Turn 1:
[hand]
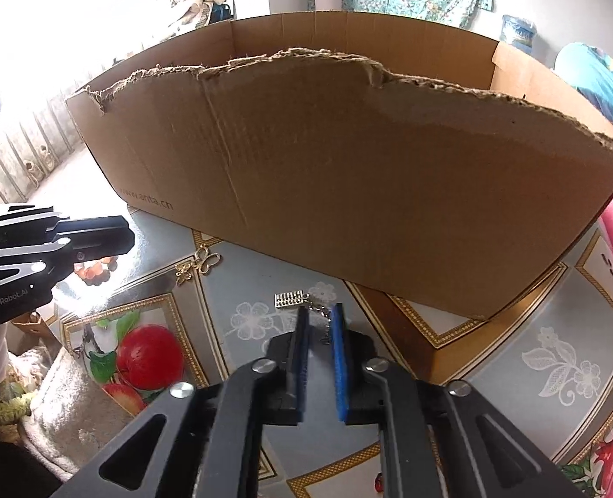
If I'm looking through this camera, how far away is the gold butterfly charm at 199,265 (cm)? 15.5cm
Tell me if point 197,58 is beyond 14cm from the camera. yes
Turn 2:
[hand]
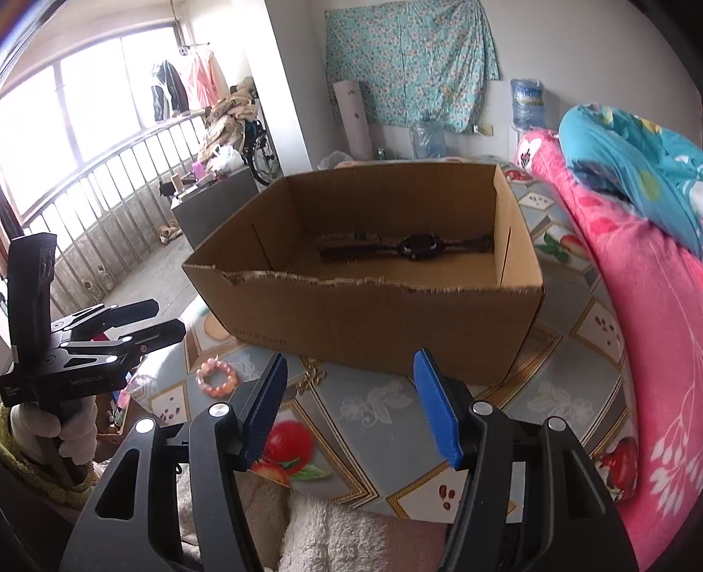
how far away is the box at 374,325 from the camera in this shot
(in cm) 18.5cm
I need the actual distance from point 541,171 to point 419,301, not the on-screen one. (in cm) 63.7cm
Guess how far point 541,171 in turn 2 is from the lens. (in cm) 49.8cm
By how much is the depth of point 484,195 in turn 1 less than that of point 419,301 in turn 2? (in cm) 8.7cm
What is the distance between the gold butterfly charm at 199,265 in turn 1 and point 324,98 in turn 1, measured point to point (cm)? 12.6cm
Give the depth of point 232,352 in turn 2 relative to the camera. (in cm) 28.9cm
